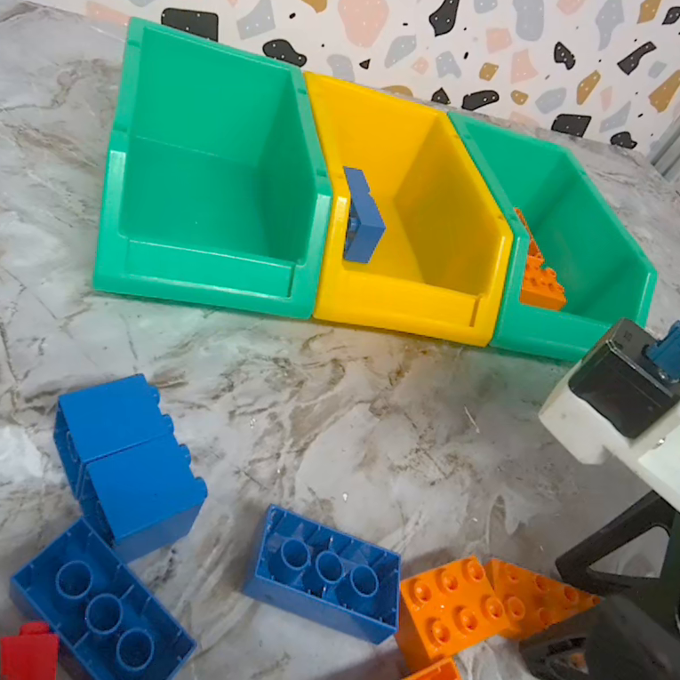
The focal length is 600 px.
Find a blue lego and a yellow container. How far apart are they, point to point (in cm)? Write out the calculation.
Blue lego: at (322, 574), depth ~ 25.7 cm
Yellow container: at (428, 248), depth ~ 43.8 cm
Difference in the image plane ~ 17.0 cm
Depth difference = 43.8 - 25.7 = 18.1 cm
Total distance = sqrt(difference in the image plane**2 + depth difference**2) = sqrt(17.0**2 + 18.1**2) = 24.8 cm
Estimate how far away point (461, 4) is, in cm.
63.7
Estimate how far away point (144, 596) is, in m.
0.215
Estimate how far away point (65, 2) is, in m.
0.545
